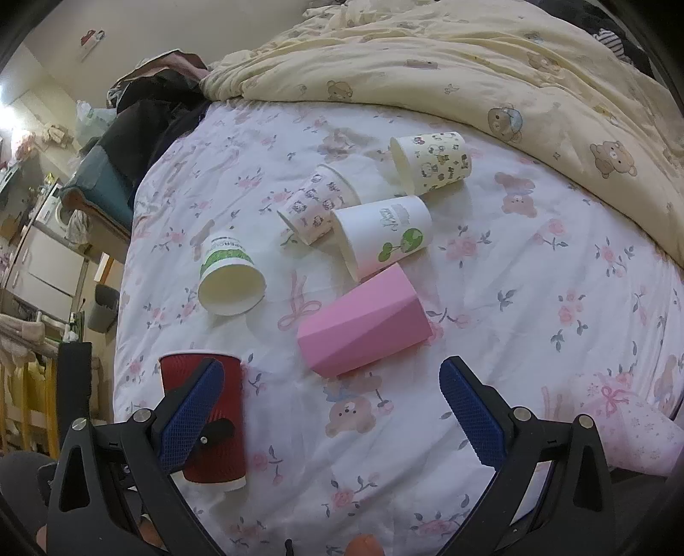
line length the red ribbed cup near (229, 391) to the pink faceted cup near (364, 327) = 5.4in
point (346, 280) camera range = 10.4in
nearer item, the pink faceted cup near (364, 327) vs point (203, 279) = the pink faceted cup near (364, 327)
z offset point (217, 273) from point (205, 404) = 5.9in
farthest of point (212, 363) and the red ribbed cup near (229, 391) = the red ribbed cup near (229, 391)
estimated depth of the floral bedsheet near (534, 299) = 7.1in
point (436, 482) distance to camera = 5.7in
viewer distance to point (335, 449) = 7.5in
